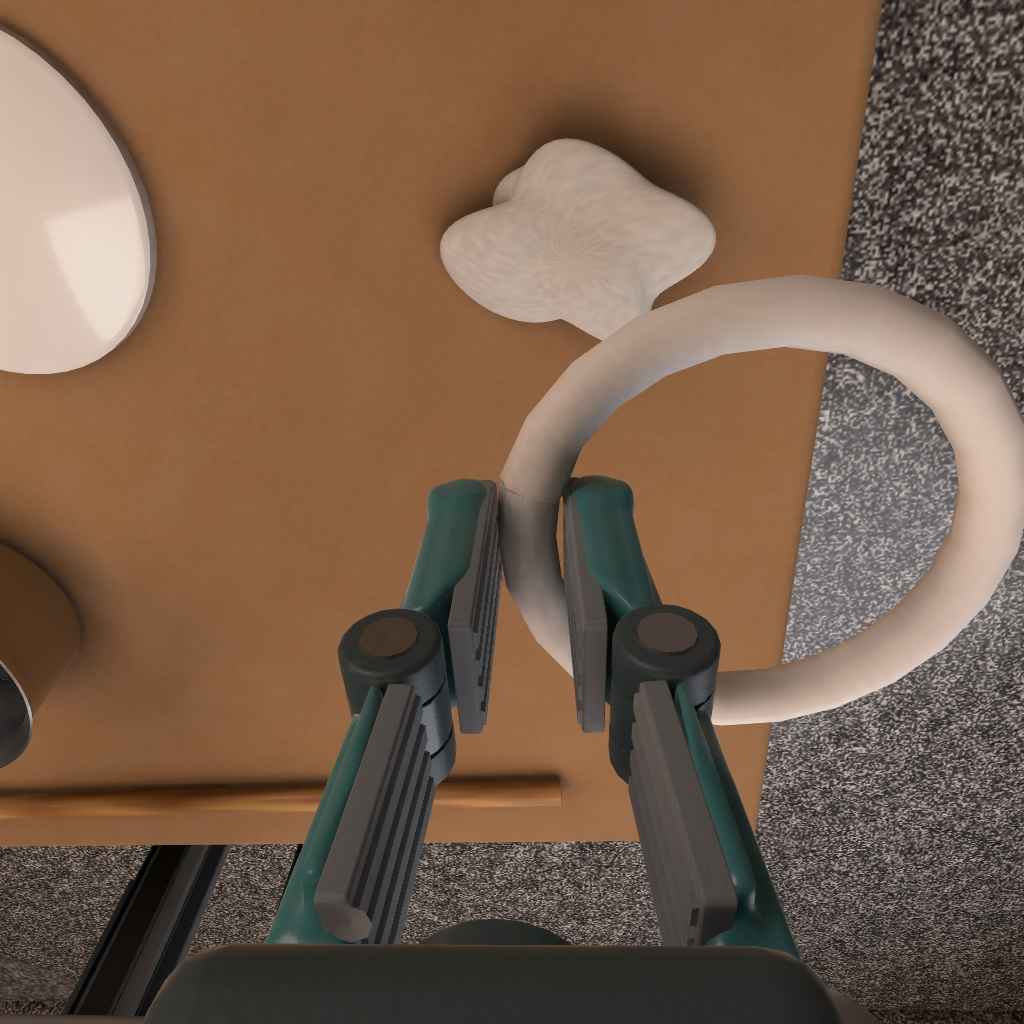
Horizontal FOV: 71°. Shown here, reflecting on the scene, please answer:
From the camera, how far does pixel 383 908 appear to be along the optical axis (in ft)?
0.274

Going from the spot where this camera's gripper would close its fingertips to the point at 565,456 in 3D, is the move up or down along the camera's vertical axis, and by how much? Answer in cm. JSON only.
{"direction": "up", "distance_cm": 2.1}

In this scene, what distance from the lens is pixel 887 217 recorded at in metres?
1.101

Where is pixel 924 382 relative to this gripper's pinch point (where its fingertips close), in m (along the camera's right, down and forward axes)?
(0.065, -0.033, -0.016)

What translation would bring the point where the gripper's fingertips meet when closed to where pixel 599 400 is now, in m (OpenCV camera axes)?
(0.011, -0.030, -0.013)

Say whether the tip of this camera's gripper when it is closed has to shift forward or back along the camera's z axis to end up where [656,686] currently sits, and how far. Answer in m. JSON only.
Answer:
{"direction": "back", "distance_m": 0.042}

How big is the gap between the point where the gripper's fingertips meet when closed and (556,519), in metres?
0.013

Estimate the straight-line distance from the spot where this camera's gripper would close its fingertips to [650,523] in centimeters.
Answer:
36.8

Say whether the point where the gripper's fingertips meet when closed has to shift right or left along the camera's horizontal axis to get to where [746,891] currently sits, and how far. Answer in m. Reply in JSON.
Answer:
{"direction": "right", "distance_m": 0.020}

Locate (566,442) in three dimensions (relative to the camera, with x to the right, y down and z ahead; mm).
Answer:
(10, -12, 128)

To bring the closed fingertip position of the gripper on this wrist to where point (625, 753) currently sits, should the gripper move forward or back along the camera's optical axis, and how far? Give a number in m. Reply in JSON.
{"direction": "back", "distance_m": 0.029}

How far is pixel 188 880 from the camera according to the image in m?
1.124

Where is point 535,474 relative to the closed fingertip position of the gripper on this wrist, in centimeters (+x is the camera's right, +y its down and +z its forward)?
(0.1, -1.8, -0.4)

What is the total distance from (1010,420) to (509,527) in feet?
0.292

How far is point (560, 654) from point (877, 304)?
0.089m

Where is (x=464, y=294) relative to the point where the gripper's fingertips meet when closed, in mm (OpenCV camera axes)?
(-31, -137, 281)

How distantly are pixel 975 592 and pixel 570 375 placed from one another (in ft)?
0.299

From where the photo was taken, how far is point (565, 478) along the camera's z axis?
134 mm

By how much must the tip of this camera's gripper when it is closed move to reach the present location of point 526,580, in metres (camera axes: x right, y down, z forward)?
(-0.001, 0.003, 0.008)

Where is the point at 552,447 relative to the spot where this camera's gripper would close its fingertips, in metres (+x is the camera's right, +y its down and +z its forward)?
(0.004, -0.023, -0.008)
